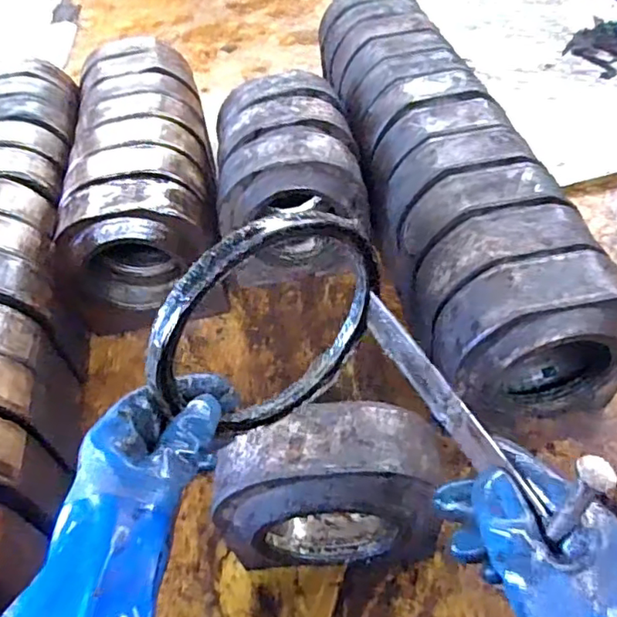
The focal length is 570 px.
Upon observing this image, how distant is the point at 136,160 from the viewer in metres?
1.098

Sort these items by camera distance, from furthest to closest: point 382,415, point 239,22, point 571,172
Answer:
point 239,22
point 571,172
point 382,415

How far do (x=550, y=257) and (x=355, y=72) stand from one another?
68.6 centimetres

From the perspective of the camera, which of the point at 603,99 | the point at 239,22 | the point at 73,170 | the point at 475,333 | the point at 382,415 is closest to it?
the point at 382,415

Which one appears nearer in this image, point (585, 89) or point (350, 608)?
point (350, 608)

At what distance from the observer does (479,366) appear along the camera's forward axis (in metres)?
0.808

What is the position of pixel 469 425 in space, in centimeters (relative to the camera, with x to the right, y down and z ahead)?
(11.1, 8.1, 39.3)

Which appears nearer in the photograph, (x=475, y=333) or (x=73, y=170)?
(x=475, y=333)

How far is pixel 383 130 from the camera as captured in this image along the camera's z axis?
1.108m

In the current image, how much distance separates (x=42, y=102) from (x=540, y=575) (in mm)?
1336

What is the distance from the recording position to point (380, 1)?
4.412 feet

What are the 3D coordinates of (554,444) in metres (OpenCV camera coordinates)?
(0.410, 0.226, 0.945)

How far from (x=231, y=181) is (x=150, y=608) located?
79.8 cm

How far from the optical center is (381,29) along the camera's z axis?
125.4 cm

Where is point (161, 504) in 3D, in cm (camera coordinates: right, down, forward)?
(-9.7, 13.0, 37.6)

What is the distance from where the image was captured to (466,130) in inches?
39.44

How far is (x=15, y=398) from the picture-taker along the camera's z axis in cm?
82.8

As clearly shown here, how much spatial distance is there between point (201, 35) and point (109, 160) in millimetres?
1136

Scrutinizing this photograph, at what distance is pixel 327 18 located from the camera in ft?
4.666

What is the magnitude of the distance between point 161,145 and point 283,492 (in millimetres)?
759

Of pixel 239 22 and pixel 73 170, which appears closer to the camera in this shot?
pixel 73 170

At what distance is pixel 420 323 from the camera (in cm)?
95.1

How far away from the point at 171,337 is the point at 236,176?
2.301ft
